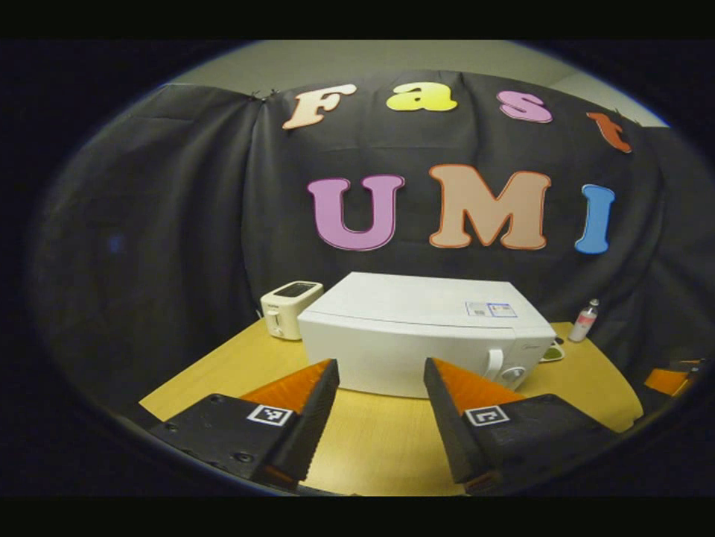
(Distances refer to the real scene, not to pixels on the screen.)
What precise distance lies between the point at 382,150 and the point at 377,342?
23.96 inches

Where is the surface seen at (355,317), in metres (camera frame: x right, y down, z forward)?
(-0.004, 0.089, 0.374)

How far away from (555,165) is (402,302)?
0.64 metres

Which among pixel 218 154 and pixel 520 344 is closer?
pixel 520 344

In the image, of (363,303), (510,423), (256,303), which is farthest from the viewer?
(256,303)

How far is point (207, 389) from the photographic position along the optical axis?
0.42 m

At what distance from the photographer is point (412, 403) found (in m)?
0.39

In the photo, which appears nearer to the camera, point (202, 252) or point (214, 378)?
point (214, 378)

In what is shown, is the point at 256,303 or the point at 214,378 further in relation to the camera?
the point at 256,303

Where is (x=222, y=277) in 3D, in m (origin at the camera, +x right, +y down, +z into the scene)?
(-0.501, 0.036, 0.776)

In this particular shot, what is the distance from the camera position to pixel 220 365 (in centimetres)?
52.6

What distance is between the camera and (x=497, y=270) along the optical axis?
2.042 feet

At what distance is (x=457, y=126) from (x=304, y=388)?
79.1 centimetres

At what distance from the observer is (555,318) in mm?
591

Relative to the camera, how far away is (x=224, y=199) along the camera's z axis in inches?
29.00

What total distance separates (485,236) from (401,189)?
28.9 centimetres

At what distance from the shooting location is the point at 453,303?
41.0cm

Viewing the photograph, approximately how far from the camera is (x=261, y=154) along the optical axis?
0.77 meters

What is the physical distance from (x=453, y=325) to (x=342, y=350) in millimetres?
186

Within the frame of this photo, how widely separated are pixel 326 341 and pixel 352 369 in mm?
80

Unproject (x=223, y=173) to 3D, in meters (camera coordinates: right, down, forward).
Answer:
(-0.499, -0.387, 0.701)

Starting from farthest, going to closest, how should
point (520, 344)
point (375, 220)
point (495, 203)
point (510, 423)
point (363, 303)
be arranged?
point (375, 220) → point (495, 203) → point (363, 303) → point (520, 344) → point (510, 423)

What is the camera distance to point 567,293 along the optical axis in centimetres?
55.5
